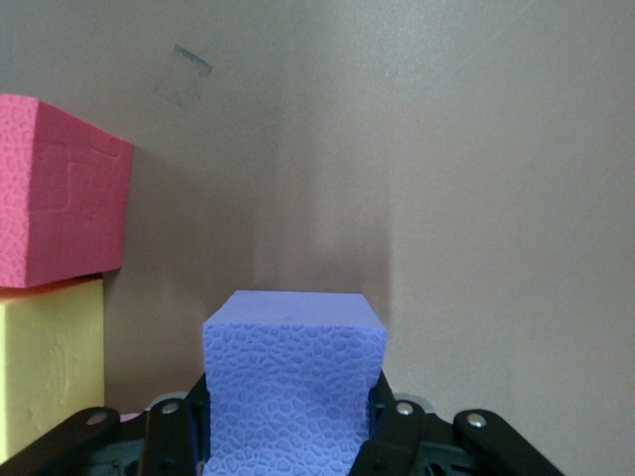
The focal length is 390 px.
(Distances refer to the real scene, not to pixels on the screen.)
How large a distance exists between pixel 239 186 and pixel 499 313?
0.137 m

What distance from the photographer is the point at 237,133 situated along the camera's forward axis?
178 mm

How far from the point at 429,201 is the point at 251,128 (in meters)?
0.090

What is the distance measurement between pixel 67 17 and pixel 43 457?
18.2cm

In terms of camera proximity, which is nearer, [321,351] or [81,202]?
[321,351]

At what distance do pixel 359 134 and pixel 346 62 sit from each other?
0.034m

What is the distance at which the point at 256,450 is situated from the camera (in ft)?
0.412

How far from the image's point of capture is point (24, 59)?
0.175m

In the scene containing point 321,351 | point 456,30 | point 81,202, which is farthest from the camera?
point 456,30

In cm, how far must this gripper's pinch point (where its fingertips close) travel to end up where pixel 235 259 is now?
6.4

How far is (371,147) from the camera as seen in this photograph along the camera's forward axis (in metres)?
0.179

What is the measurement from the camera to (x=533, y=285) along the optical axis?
0.183m

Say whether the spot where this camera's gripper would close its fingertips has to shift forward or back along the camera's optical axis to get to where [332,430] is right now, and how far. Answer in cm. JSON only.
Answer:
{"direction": "back", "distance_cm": 3.8}

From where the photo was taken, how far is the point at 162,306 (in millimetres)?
181

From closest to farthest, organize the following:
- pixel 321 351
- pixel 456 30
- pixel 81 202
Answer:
pixel 321 351 < pixel 81 202 < pixel 456 30

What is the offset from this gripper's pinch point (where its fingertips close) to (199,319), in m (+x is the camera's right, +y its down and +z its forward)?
(-0.047, -0.026, 0.017)

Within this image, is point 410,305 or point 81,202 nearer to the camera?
point 81,202

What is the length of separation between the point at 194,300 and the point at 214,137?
3.04 inches

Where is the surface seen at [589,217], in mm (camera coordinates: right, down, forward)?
(129, -12, 182)

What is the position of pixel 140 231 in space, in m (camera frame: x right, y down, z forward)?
(-0.084, -0.005, 0.179)

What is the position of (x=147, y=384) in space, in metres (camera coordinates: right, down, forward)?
(-0.083, 0.068, 0.182)

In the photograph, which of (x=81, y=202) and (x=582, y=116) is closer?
(x=81, y=202)

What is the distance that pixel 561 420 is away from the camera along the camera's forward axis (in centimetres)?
18.6

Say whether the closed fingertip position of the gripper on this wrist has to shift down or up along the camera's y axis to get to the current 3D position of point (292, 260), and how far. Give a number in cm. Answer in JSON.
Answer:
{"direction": "up", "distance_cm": 5.4}

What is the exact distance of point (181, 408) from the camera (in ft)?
0.376

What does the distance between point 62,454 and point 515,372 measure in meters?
0.182

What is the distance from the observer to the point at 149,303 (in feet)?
0.593
